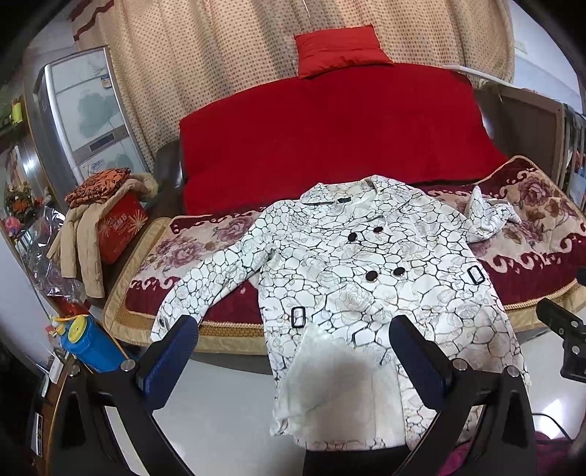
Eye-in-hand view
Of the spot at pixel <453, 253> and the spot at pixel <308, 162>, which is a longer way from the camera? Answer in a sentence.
It would be the spot at pixel <308, 162>.
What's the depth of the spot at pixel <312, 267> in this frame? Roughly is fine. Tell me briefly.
Maybe 17 inches.
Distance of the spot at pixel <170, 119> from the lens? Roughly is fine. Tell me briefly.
Depth: 40 inches.
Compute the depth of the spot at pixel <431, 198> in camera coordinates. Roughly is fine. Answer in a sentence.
It's roughly 20 inches from the lens.
